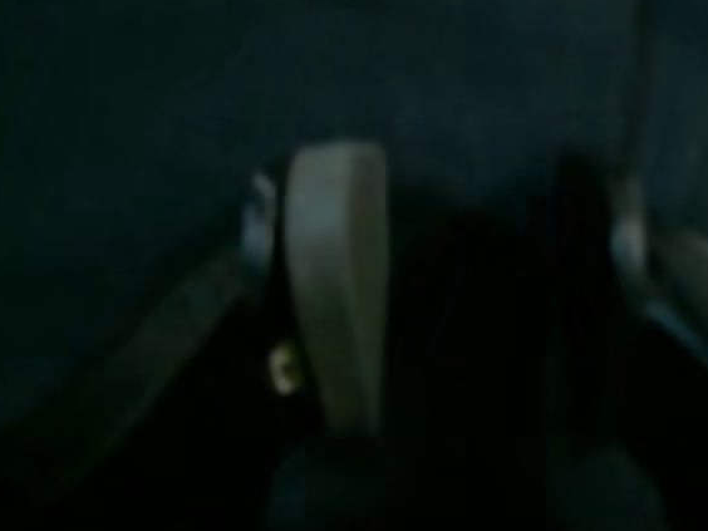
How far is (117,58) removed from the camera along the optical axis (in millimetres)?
134

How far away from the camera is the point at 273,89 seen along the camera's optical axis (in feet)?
0.43

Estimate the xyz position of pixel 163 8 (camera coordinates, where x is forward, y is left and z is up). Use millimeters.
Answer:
(133, 34, 48)

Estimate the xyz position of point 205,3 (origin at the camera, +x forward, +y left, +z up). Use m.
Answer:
(0.133, 0.027, 0.049)

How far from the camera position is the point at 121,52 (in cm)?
13.4

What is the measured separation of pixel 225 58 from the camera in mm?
133

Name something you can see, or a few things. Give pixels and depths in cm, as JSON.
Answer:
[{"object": "dark T-shirt", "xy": [40, 47], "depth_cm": 13.6}]

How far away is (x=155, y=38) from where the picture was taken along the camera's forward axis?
13.4 centimetres

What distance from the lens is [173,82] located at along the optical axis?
0.438 feet

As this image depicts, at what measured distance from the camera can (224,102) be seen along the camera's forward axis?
13.3cm

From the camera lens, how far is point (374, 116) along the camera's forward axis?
12.9cm
